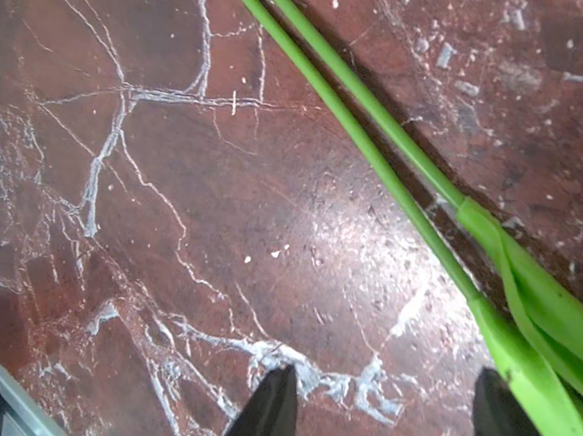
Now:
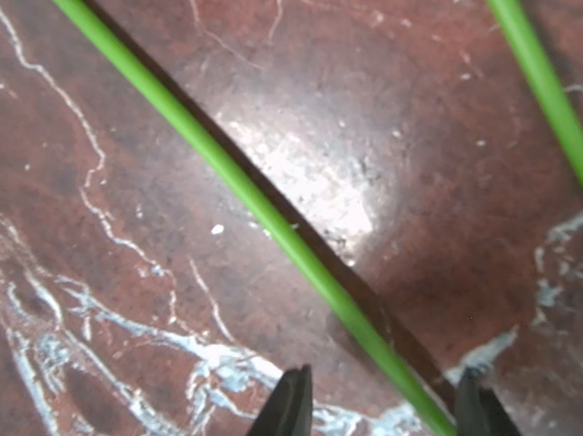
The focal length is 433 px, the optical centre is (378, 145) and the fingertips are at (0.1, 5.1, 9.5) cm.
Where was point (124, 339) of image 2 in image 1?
[208, 350]
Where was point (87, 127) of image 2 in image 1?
[175, 213]
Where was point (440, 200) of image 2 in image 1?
[358, 208]
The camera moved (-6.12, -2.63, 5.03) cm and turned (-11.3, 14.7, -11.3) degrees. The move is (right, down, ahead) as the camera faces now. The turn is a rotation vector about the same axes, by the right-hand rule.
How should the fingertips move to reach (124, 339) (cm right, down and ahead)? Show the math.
Match in image 1: (208, 350)
Lens distortion: small
With the camera's turn undone = (208, 350) rotated by (11.3, -14.7, 11.3) degrees = (46, 226)
Disparity in y = 226 - 339 = -113 px
Pixels from centre = 226 - 145 = 81 px
Depth = (focal length · move down - pixels from centre · move ahead) / disparity = (433 · (-2.63) - 81 · 5.03) / (-113) = (-1138.79 - 407.43) / (-113) = -1546.22 / (-113) = 13.7 cm
Right of the camera ≈ -8.0 cm
Down from the camera ≈ 5.7 cm
From the fingertips = (right, down, depth) - fingertips = (-8.0, 5.7, 13.7) - (0.1, 5.1, 9.5) = (-8.1, 0.6, 4.2) cm
Between the fingers? no
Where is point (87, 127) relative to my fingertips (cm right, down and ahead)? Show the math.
Match in image 1: (175, 213)
Lens distortion: small
With the camera's turn undone = (175, 213) rotated by (11.3, -14.7, 11.3) degrees = (16, 71)
Disparity in x = 16 - 87 = -71 px
Pixels from centre = 16 - 378 = -362 px
Depth = (focal length · move right - pixels from centre · move ahead) / disparity = (433 · (-6.12) - (-362) · 5.03) / (-71) = (-2649.96 - (-1820.86)) / (-71) = -829.1 / (-71) = 11.7 cm
Right of the camera = (x - centre x) · depth / focal length = (87 - 378) · 11.7 / 433 = -7.9 cm
Down from the camera = (y - centre y) · depth / focal length = (127 - 145) · 11.7 / 433 = -0.5 cm
From the fingertips = (right, down, depth) - fingertips = (-7.9, -0.5, 11.7) - (0.1, 5.1, 9.5) = (-8.0, -5.6, 2.2) cm
Between the fingers? no
